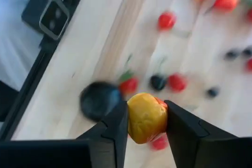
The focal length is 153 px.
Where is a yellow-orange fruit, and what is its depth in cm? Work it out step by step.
Pixel: (145, 118)
Opposite edges: (146, 93), (148, 141)
Size in pixels = sqrt((148 - 146)^2 + (141 - 93)^2) = 48 px
Real size ≈ 3.1 cm
Depth = focal length * real size / size in pixels = 153 * 3.1 / 48 = 9.9 cm
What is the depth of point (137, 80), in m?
0.225
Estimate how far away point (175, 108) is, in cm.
9.2
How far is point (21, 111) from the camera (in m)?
0.217
